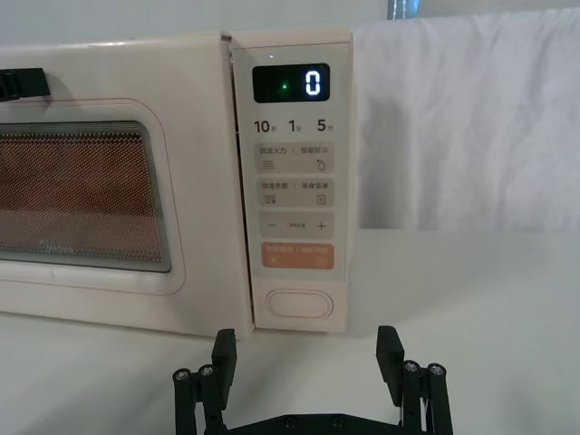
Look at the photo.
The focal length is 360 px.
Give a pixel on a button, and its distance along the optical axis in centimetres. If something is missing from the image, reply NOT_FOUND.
(x=299, y=302), 30.6cm
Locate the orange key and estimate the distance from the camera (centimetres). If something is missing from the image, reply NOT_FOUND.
(x=297, y=255), 29.0cm
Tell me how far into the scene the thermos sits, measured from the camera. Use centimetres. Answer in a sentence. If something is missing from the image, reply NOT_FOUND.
NOT_FOUND
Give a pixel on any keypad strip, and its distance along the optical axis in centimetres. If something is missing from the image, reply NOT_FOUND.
(x=292, y=181), 26.8cm
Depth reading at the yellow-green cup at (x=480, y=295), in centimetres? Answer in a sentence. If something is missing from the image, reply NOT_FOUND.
NOT_FOUND
